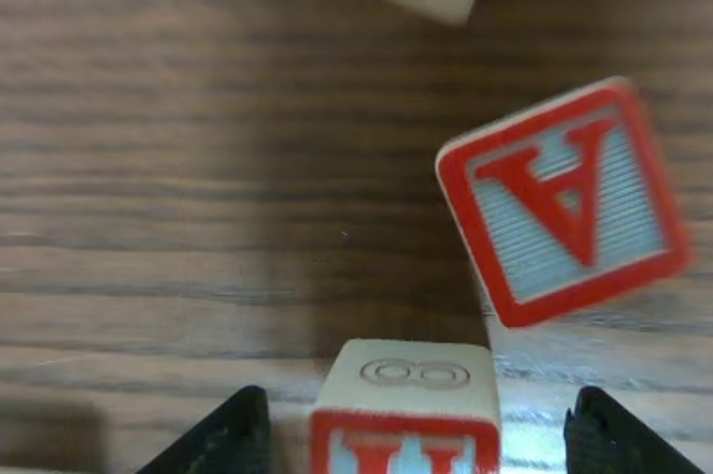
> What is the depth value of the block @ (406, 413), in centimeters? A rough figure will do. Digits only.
9
